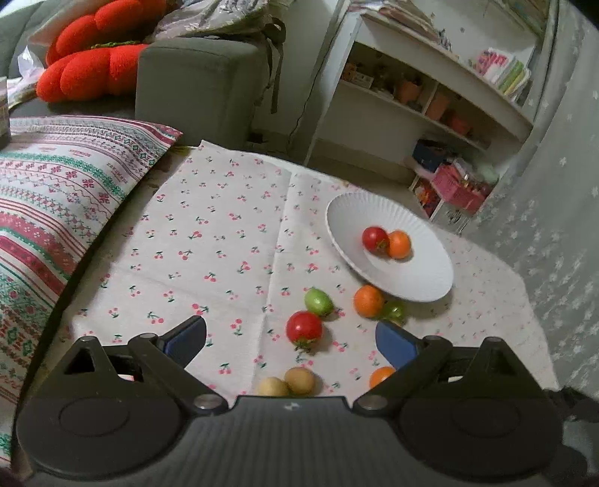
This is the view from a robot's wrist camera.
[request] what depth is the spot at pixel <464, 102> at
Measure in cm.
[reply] 107.7
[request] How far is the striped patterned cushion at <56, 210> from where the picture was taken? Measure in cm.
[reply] 20.9
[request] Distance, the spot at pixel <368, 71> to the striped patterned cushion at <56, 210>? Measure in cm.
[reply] 129.0
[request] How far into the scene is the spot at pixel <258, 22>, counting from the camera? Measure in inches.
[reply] 20.4
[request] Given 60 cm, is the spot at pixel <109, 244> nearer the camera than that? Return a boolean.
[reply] True
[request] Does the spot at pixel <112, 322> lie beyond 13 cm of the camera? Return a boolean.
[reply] True
